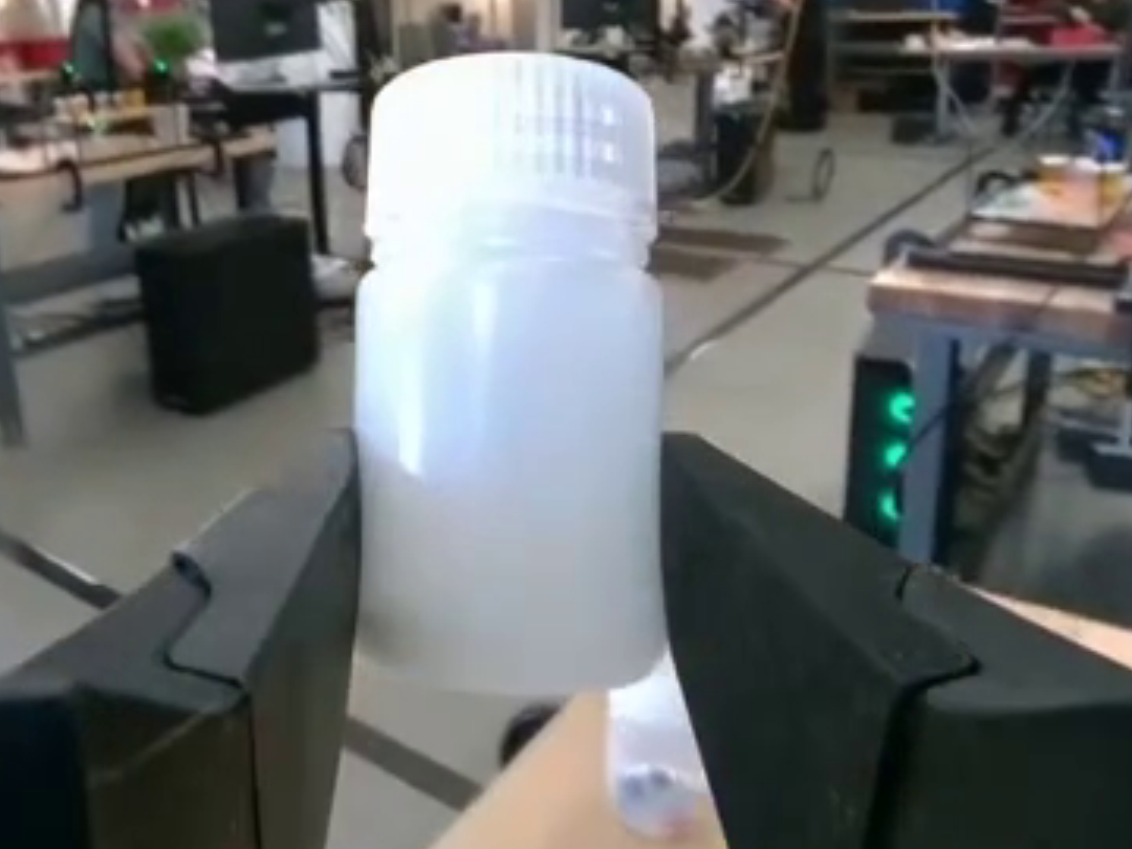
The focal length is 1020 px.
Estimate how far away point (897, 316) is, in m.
1.588
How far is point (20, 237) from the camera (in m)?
3.630
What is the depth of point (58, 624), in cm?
222.4
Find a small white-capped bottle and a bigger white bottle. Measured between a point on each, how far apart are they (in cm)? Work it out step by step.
Small white-capped bottle: at (658, 787), depth ≈ 35.7 cm
Bigger white bottle: at (510, 297), depth ≈ 9.7 cm
Gap in the image plane ≈ 18.5 cm
Depth gap = 35.7 - 9.7 = 26.0 cm
Straight-line distance = sqrt(gap in the image plane^2 + depth gap^2) = sqrt(18.5^2 + 26.0^2) = 31.9 cm
